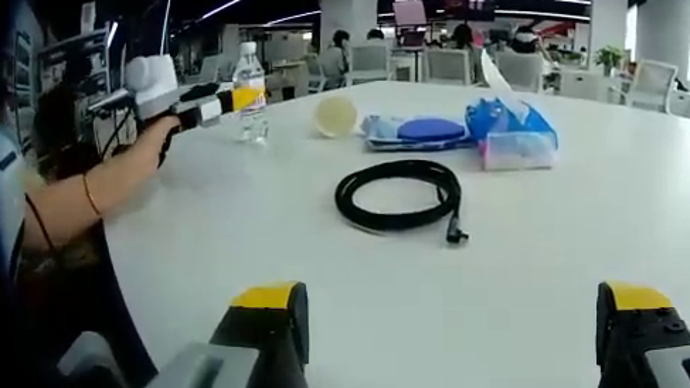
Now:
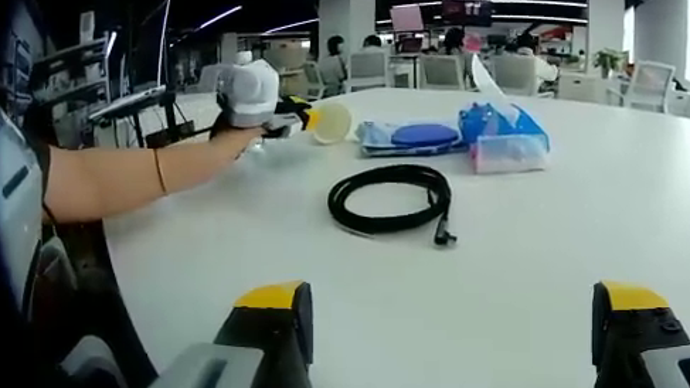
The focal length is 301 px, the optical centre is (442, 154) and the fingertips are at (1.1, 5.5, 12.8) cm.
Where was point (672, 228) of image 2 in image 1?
[673, 228]
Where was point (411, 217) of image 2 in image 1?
[421, 214]
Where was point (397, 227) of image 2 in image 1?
[407, 224]
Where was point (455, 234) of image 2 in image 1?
[466, 232]
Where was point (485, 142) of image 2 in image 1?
[494, 138]
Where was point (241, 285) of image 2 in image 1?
[242, 282]
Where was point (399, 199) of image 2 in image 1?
[408, 195]
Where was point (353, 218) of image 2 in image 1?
[361, 214]
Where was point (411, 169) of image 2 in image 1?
[419, 164]
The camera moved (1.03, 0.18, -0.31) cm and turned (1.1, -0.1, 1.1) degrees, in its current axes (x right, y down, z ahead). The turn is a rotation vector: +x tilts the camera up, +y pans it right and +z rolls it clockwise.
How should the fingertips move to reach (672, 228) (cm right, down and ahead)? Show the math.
Match in image 1: (673, 228)
Lens distortion: too large to triangulate
Depth by eye: about 23.4 cm
Right of the camera: about 23.5 cm
Down from the camera: about 7.6 cm
From the fingertips = (right, down, depth) - fingertips = (23.5, 7.6, 23.4) - (1.1, 5.5, 12.8) = (22.4, 2.1, 10.6) cm
Would the fingertips close on that exact spot? no
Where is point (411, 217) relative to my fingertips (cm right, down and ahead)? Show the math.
Match in image 1: (421, 214)
Lens distortion: small
Corrected for the turn = (421, 214) rotated by (-1.1, 0.1, -1.1) degrees = (423, 220)
Shift in x = 423 - 411 = 12 px
Pixels from centre = 423 - 442 = -19 px
Depth = (focal length * move right - pixels from centre * move ahead) / shift = (301 * 1.03 - (-19) * (-0.31)) / 12 = (310.03 - 5.89) / 12 = 304.14 / 12 = 25.3 cm
Right of the camera = (x - centre x) * depth / focal length = (411 - 442) * 25.3 / 301 = -2.6 cm
Down from the camera = (y - centre y) * depth / focal length = (217 - 154) * 25.3 / 301 = 5.3 cm
From the fingertips = (right, down, depth) - fingertips = (-2.6, 5.3, 25.3) - (1.1, 5.5, 12.8) = (-3.7, -0.2, 12.5) cm
Would the fingertips close on that exact spot? no
